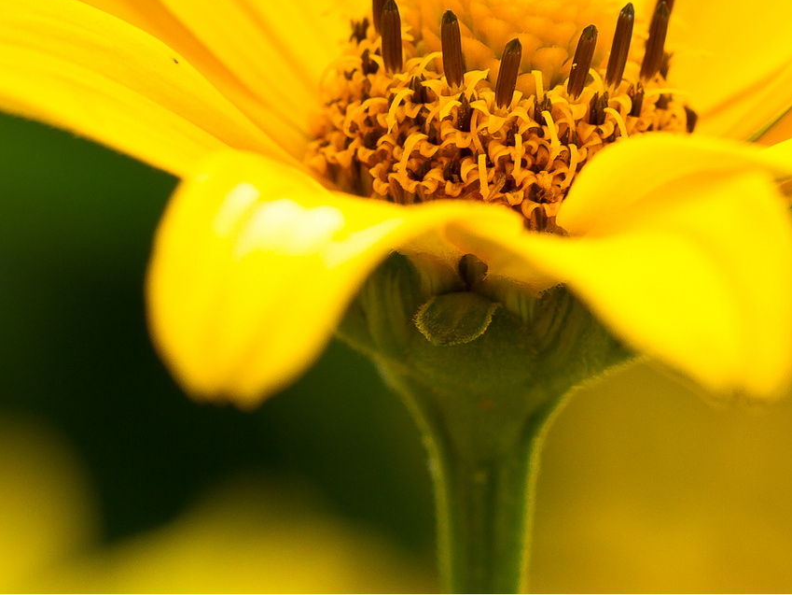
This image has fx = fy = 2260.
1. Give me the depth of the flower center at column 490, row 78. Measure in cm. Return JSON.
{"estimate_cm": 9.9}
